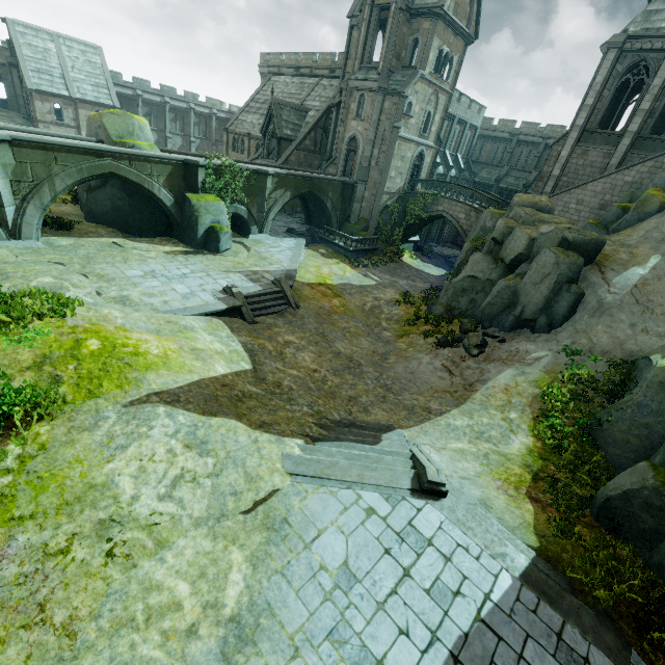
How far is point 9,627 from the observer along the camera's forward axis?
4.84 metres

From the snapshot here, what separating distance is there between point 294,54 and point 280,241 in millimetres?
27553

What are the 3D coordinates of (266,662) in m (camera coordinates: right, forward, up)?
(-1.05, 5.28, -5.24)

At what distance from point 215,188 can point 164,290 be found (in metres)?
9.99

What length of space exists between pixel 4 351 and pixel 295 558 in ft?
29.1

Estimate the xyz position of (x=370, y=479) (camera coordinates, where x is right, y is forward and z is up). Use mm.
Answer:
(980, 8594, -3800)

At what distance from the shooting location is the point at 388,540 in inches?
289

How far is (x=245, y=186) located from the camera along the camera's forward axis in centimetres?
2373

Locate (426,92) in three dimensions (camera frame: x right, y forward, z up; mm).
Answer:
(8206, 29016, 20900)

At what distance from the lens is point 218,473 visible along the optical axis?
7.67m

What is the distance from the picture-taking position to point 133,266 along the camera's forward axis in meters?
17.2

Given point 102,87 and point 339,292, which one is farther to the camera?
point 102,87

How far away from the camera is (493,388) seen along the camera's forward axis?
13.9 metres

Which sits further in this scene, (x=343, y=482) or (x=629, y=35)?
(x=629, y=35)

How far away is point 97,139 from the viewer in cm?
1952

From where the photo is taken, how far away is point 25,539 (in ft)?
18.5

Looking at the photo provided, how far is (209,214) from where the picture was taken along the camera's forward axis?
21.2 metres

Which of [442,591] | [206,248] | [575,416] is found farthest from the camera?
[206,248]

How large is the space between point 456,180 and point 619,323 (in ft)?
111

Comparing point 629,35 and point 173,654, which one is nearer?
point 173,654

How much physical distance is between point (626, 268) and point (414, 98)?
72.4 ft

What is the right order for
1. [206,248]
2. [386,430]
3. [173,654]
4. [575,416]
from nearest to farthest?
[173,654] → [386,430] → [575,416] → [206,248]

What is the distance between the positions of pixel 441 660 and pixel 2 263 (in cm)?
2054
